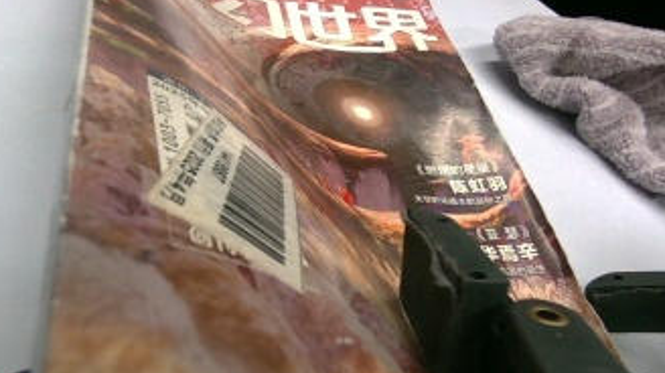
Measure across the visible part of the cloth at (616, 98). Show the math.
True size: about 7.6 cm
Opposite edges: (605, 156), (630, 25)
Size in pixels = sqrt((630 - 605)^2 + (156 - 25)^2) = 133 px
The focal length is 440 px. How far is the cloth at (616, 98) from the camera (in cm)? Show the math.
Depth = focal length * true size / size in pixels = 440 * 7.6 / 133 = 25.1 cm
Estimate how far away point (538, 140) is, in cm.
25.8
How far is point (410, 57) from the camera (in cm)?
23.6
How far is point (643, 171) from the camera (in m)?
0.252
